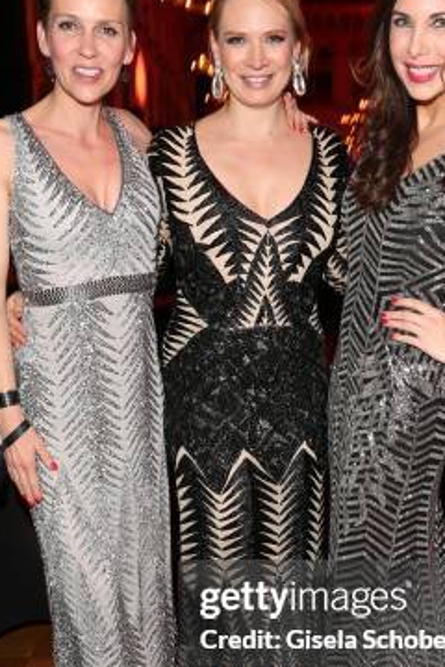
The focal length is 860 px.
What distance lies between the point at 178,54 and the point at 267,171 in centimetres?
1876

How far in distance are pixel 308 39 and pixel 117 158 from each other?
0.50 metres

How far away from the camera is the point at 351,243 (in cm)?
191

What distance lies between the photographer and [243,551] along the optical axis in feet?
6.73

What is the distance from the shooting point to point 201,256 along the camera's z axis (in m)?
1.93

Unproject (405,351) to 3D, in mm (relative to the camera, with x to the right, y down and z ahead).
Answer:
(387, 37, 1809)

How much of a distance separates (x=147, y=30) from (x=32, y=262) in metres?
11.7

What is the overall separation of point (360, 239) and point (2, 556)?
1628mm

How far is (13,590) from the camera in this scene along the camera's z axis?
2.80 meters

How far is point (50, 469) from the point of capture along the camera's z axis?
190cm

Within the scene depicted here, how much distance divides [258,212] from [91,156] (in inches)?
15.1

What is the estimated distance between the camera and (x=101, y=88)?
1.90m

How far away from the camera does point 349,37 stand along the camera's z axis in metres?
24.6

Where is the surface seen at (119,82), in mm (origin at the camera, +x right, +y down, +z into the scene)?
(-231, -564, 2031)

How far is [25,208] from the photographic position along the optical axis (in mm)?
1827

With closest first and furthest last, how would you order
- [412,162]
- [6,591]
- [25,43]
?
[412,162] < [6,591] < [25,43]

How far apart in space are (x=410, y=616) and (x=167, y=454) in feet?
2.25

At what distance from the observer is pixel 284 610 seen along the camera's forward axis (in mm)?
2060

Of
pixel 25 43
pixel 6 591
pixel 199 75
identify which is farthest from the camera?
pixel 199 75

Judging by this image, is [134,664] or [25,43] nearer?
[134,664]

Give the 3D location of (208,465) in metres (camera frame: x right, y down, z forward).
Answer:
(-0.03, 0.31, 2.02)

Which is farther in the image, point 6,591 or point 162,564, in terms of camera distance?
point 6,591
